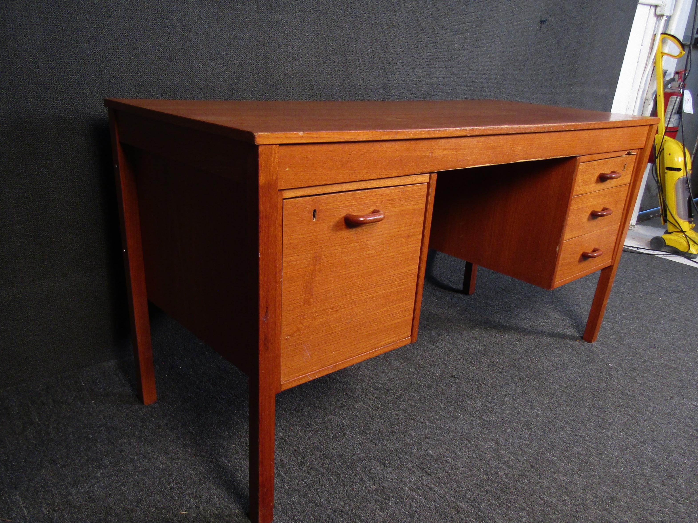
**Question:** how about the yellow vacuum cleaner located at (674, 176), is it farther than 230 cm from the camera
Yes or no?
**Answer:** yes

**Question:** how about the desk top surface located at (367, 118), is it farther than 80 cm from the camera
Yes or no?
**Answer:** yes

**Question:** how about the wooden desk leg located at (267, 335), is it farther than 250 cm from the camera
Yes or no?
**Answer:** no

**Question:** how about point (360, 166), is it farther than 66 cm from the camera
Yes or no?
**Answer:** yes

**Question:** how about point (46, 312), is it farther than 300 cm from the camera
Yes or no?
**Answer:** no

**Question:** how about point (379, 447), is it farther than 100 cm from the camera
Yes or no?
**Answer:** yes

